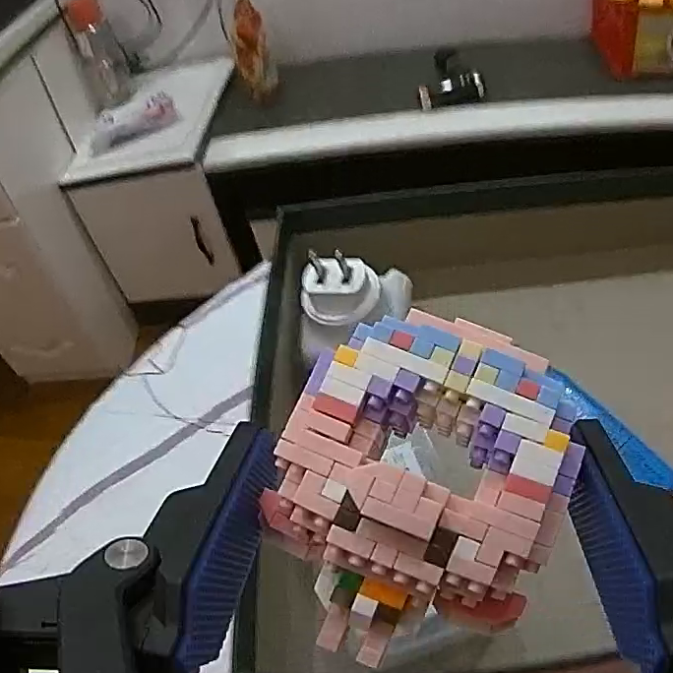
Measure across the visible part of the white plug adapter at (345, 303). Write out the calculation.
Actual size ≈ 5.6 cm
Edges: (300, 305), (411, 302)
Apparent size = sqrt((411 - 300)^2 + (305 - 302)^2) = 111 px
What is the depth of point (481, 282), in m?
0.34
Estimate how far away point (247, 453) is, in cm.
10.1
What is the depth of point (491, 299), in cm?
32.9
